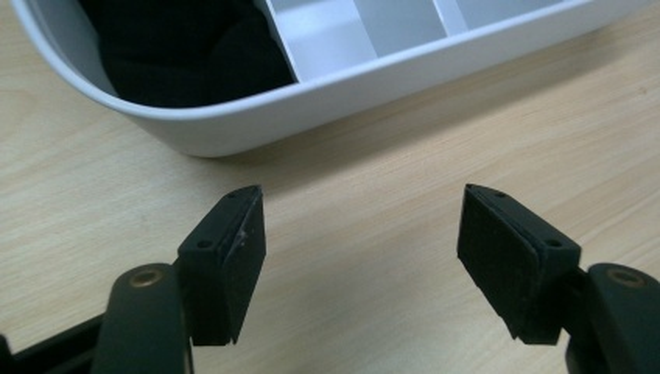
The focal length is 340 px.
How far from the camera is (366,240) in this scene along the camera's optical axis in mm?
172

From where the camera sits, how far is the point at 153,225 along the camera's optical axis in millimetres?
150

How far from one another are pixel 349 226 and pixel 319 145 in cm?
4.3

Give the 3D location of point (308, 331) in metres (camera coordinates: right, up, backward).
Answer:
(-0.010, -0.068, -0.160)

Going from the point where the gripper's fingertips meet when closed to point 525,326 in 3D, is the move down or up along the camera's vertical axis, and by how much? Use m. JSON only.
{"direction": "down", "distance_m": 0.022}

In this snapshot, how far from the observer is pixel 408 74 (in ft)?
0.389

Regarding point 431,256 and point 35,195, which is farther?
point 431,256

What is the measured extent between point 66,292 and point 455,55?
0.179 metres

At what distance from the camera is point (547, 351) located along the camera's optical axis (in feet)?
0.631

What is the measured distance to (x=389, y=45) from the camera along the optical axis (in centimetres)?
16.8

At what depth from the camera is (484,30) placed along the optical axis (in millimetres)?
104

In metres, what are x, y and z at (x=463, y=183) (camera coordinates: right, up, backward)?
(0.074, 0.002, -0.188)

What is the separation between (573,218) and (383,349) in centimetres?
14.1

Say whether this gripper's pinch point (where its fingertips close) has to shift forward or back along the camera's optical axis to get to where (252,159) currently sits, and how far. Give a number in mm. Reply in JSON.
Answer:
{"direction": "forward", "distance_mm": 49}

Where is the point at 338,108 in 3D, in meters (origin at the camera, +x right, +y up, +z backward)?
(0.003, 0.031, -0.133)

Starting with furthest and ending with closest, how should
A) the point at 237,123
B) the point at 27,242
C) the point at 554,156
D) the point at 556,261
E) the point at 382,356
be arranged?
1. the point at 554,156
2. the point at 382,356
3. the point at 27,242
4. the point at 237,123
5. the point at 556,261

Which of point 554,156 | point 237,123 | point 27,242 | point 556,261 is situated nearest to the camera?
point 556,261

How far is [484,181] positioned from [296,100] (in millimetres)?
139

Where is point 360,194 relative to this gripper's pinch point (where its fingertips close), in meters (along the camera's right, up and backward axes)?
(0.006, 0.004, -0.060)

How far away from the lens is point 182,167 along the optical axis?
15.5 cm

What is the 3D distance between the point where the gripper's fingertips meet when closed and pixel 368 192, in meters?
0.062

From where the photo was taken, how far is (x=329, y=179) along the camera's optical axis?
0.559 feet

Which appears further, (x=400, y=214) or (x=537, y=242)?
(x=400, y=214)

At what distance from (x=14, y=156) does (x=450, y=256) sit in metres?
0.207

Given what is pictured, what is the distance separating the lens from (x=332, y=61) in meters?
0.175

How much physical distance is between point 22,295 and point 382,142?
0.564ft

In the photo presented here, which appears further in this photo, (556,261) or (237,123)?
(237,123)
